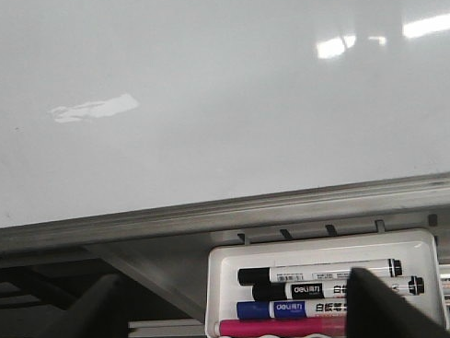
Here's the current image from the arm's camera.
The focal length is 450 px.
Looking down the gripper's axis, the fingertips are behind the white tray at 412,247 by 23.7 cm.
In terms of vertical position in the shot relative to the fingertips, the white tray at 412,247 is further up.
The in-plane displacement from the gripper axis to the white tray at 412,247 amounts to 15.3 cm to the right and 11.3 cm down.
